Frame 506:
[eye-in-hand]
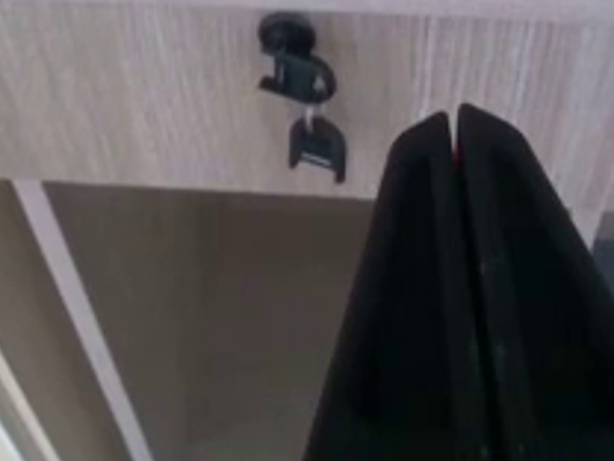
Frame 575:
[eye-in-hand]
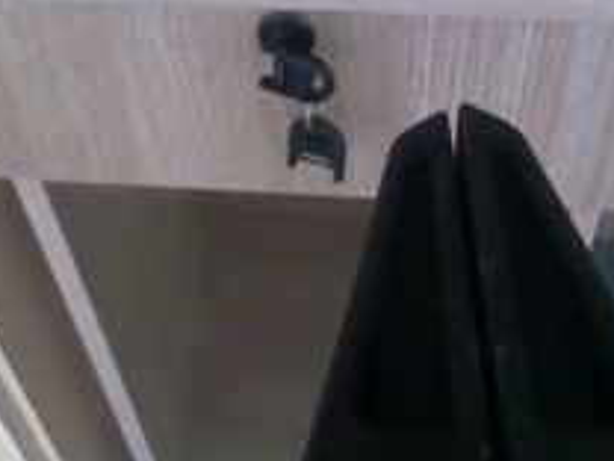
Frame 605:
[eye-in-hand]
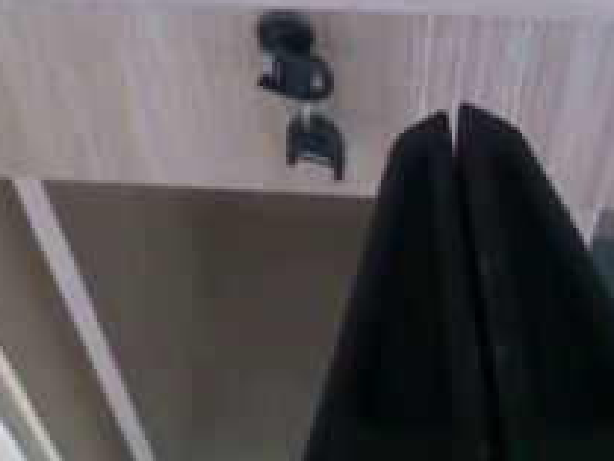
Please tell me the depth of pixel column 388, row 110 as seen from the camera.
The z-distance from the camera to pixel column 388, row 110 is 394 mm.
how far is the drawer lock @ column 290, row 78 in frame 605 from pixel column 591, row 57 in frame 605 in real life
Taking depth into account, pixel column 591, row 57 in frame 605 and the drawer lock @ column 290, row 78 in frame 605 are 116 mm apart.
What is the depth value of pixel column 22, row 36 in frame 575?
Pixel column 22, row 36 in frame 575 has a depth from the camera of 381 mm.
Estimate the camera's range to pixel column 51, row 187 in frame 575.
The camera is separated from pixel column 51, row 187 in frame 575 by 480 mm.
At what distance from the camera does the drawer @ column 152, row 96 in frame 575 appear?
The drawer @ column 152, row 96 in frame 575 lies at roughly 400 mm from the camera.
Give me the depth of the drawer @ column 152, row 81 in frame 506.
The drawer @ column 152, row 81 in frame 506 appears at a camera distance of 392 mm.
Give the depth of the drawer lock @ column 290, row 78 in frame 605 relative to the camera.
The distance from the camera to the drawer lock @ column 290, row 78 in frame 605 is 373 mm.
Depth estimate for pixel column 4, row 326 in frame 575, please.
The camera sees pixel column 4, row 326 in frame 575 at a depth of 567 mm.
